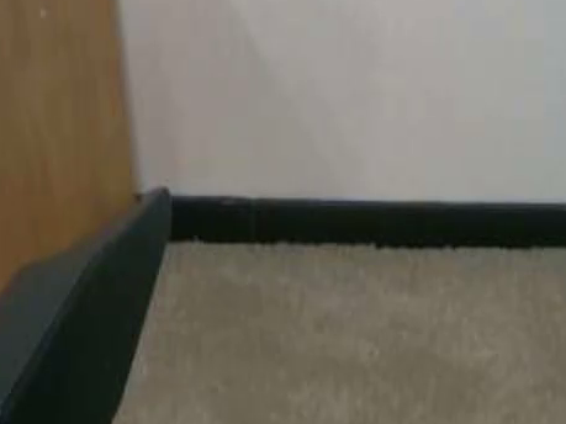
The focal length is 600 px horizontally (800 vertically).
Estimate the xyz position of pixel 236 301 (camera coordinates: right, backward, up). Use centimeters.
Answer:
(-5.5, -77.0, -8.1)

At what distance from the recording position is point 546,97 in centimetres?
72.3

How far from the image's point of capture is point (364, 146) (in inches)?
30.75

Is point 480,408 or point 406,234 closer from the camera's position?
point 480,408

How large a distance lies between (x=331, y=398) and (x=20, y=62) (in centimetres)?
38.8

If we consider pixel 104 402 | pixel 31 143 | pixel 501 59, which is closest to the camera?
pixel 104 402

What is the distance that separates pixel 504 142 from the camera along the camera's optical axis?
75.3 cm

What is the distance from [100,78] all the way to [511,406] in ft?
1.75

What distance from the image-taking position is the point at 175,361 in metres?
0.70

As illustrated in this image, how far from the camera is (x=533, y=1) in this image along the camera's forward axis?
0.68m

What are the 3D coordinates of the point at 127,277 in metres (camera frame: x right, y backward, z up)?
(-0.028, -0.116, -0.009)

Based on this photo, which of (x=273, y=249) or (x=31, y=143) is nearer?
(x=31, y=143)

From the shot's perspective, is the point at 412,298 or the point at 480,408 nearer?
the point at 480,408

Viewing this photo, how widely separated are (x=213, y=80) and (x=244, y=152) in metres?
0.08

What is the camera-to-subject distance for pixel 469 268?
778mm

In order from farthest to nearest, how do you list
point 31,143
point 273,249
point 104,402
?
point 273,249
point 31,143
point 104,402

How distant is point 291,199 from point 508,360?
32.3 cm

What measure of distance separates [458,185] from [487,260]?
0.283 feet

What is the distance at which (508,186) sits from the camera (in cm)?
77.7

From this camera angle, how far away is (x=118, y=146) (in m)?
0.77

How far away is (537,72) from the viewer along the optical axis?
71.2 cm

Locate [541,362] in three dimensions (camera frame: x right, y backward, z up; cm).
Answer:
(29.4, -65.9, -12.9)

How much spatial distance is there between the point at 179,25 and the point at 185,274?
0.790 feet
